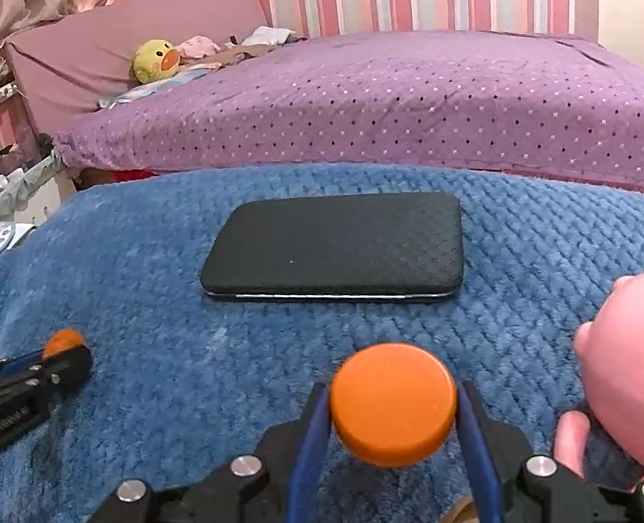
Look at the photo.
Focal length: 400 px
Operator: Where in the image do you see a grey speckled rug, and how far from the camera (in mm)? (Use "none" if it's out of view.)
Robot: none
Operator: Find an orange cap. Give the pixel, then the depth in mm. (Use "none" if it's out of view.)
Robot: 392,405, 106 mm
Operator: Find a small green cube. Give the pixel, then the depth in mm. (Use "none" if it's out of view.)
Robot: none
